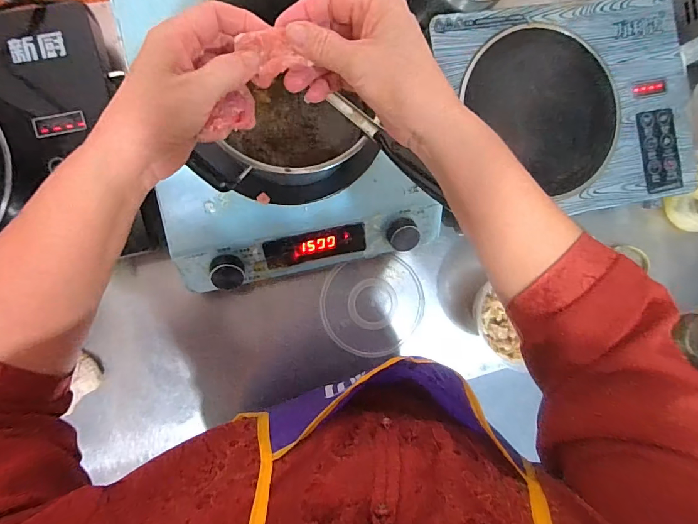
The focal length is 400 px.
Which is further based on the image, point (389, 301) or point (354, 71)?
point (389, 301)

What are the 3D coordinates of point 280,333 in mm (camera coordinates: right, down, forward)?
(-97, 102, 566)

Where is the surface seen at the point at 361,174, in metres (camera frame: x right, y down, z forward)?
(0.015, -0.106, 0.483)

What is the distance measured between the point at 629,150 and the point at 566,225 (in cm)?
40.9

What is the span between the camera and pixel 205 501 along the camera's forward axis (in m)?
0.24

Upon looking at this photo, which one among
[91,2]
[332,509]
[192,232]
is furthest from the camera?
[91,2]

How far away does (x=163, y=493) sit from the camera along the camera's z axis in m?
0.24

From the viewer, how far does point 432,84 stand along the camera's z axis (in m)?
0.24

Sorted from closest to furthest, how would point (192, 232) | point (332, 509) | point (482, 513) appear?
point (482, 513), point (332, 509), point (192, 232)

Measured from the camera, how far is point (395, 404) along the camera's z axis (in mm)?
410

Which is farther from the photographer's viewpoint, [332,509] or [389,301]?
[389,301]

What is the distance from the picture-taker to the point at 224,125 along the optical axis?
10.78 inches

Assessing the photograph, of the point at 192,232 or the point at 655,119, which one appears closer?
the point at 192,232

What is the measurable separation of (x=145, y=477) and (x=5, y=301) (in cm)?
13.4

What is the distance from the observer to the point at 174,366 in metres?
0.53

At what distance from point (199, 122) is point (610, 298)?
28.1 cm

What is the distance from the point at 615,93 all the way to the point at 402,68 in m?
0.48

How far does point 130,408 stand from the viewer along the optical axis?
516 millimetres

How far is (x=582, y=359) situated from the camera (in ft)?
0.82

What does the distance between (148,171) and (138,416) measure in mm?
400

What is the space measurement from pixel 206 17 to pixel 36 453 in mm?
289

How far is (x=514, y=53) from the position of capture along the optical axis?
519 mm

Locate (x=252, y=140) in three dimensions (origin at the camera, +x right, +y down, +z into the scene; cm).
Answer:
(-10.9, -13.6, 44.4)
